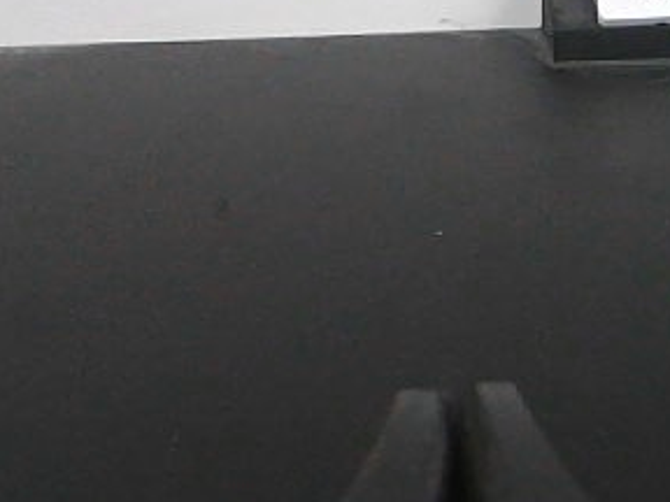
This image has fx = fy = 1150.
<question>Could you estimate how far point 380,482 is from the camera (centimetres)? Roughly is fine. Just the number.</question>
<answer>10</answer>
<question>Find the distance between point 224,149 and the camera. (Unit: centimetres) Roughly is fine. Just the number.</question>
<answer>66</answer>
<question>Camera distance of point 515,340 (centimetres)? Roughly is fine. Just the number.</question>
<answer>45</answer>
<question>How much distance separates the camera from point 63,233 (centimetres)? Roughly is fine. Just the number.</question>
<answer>57</answer>
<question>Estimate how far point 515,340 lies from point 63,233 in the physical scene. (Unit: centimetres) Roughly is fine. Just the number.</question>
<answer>24</answer>
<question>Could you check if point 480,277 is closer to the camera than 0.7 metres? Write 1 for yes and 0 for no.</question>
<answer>1</answer>
